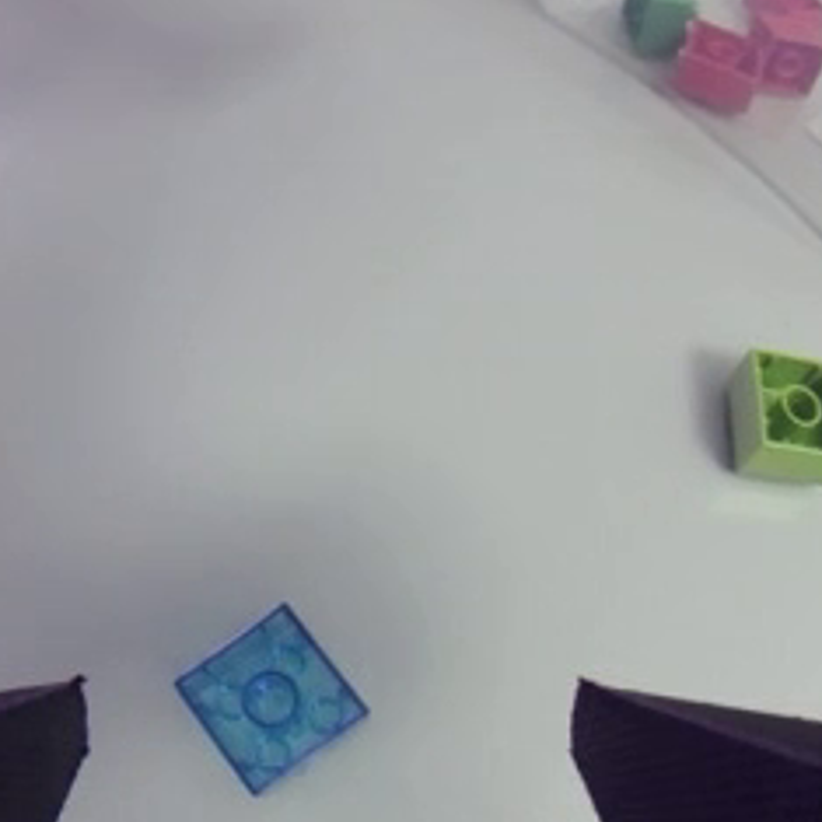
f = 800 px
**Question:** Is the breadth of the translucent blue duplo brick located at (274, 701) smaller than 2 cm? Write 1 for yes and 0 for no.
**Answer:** 0

